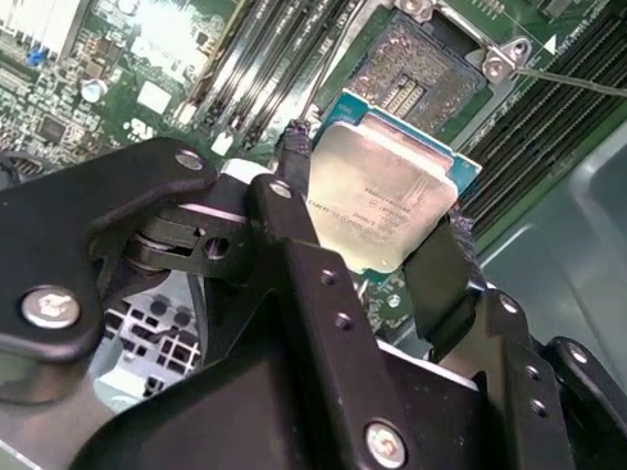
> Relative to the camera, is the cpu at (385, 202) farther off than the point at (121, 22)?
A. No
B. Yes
A.
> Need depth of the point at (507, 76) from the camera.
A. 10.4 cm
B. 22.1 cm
B.
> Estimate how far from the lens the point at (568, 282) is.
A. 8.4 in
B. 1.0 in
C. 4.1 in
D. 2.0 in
A.
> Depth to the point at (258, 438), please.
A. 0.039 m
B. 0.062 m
B.
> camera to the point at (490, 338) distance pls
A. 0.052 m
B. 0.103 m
B.
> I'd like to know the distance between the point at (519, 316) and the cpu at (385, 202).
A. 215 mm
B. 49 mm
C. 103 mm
B.
